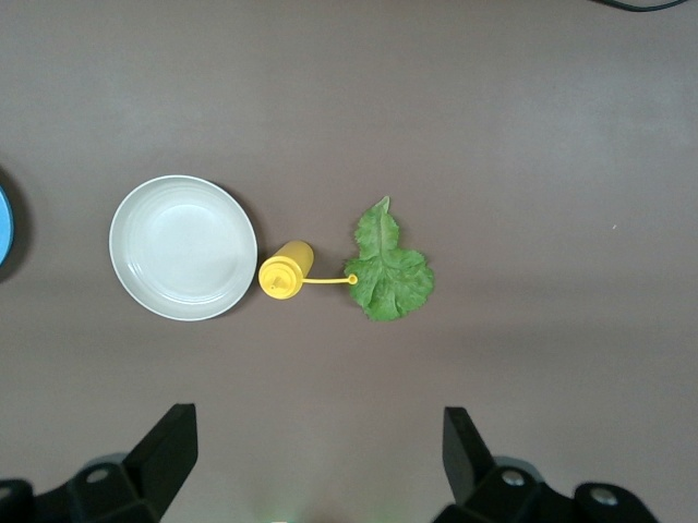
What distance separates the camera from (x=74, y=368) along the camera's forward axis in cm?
62.4

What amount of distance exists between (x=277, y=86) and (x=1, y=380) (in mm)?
596

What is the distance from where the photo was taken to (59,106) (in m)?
0.549

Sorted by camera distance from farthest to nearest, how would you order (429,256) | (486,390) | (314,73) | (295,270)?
(486,390) → (429,256) → (314,73) → (295,270)

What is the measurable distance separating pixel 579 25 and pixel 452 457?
0.596 m

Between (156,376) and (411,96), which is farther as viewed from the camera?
(156,376)

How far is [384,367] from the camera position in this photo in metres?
0.624

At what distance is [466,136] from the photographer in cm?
55.7

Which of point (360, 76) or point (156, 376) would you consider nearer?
point (360, 76)

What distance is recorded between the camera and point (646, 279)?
0.596 m

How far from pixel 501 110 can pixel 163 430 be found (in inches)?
21.80

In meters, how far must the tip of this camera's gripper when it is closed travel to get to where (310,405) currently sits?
0.499

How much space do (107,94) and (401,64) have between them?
0.385m

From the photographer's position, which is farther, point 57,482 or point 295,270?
point 57,482

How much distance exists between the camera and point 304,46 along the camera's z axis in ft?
1.754

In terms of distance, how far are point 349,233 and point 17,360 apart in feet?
1.730

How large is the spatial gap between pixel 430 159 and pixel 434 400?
35.3 centimetres

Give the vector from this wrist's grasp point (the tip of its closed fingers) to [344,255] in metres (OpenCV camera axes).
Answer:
(0.000, -0.071, 0.427)

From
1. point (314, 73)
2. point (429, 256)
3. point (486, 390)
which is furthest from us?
point (486, 390)

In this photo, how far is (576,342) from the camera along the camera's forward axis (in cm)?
61.6

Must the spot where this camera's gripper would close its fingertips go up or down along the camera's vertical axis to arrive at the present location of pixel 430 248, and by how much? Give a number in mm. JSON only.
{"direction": "up", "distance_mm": 80}

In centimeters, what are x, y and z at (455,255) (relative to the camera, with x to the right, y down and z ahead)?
(14.5, -1.1, 59.0)

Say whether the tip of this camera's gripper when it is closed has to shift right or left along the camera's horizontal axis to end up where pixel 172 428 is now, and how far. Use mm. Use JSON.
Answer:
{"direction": "left", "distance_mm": 45}

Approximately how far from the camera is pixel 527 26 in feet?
1.740

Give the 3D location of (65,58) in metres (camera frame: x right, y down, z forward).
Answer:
(-0.367, -0.264, 0.537)

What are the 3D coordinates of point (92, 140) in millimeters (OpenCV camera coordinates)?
(-346, -165, 558)

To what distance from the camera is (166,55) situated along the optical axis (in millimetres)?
537
